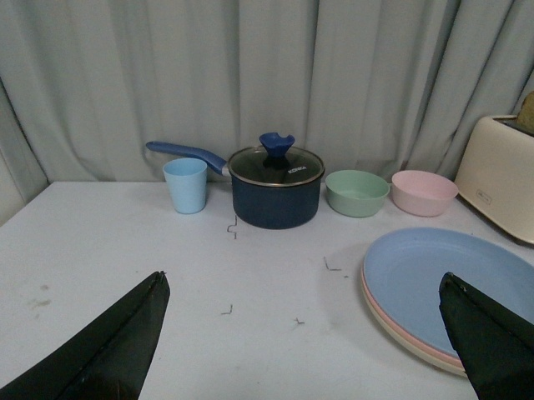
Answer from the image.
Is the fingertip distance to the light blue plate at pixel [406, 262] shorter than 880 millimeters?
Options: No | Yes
Yes
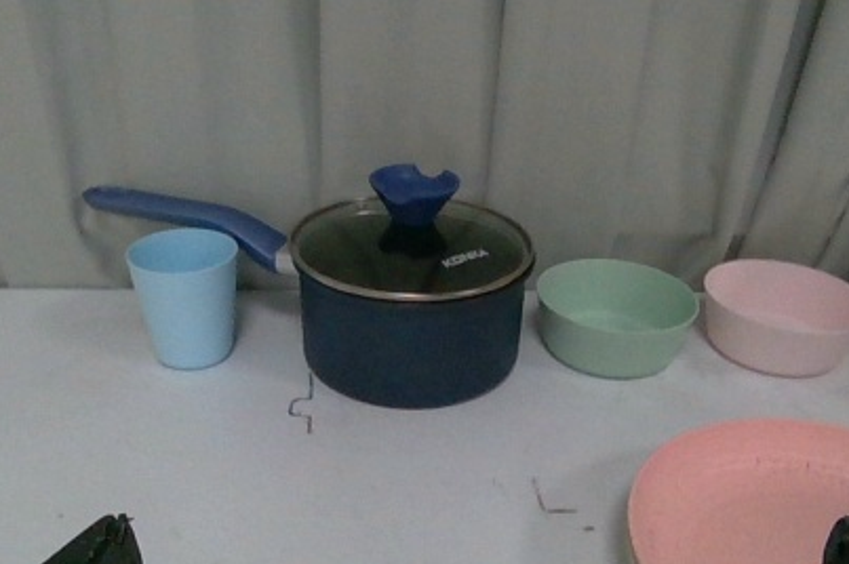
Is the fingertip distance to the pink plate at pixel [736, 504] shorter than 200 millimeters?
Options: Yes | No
No
